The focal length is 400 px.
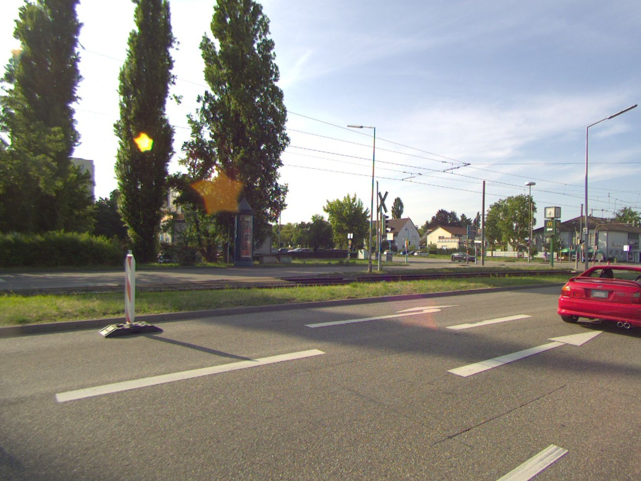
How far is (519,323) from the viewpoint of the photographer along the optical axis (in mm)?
7594

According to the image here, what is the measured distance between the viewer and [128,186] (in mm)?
38510

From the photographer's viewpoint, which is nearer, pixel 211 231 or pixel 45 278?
pixel 45 278

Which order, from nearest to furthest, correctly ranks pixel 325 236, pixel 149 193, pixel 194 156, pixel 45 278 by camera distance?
1. pixel 45 278
2. pixel 149 193
3. pixel 194 156
4. pixel 325 236

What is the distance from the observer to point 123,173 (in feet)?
124

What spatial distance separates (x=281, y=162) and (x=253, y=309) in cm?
3586

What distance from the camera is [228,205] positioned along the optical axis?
121 ft

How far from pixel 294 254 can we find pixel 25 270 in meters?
31.9

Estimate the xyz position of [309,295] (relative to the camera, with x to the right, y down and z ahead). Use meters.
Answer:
(-0.28, 1.27, 9.70)

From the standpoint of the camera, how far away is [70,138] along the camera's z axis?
3737 cm

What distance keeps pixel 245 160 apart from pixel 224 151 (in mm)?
3634

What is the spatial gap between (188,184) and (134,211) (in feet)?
18.3

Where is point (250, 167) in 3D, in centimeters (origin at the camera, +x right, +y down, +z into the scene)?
(-644, -643, 3707)

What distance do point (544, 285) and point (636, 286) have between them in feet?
28.3

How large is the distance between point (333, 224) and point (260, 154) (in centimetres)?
2764

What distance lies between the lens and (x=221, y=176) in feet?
133

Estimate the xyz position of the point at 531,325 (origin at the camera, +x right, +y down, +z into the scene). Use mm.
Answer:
(3986, 1545, 7447)

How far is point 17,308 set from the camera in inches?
270

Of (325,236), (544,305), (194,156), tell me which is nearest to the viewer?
(544,305)

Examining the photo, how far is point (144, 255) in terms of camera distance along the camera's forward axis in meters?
39.6

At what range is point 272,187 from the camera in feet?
135

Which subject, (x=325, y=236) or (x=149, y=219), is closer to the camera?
(x=149, y=219)

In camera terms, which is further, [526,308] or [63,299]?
[526,308]
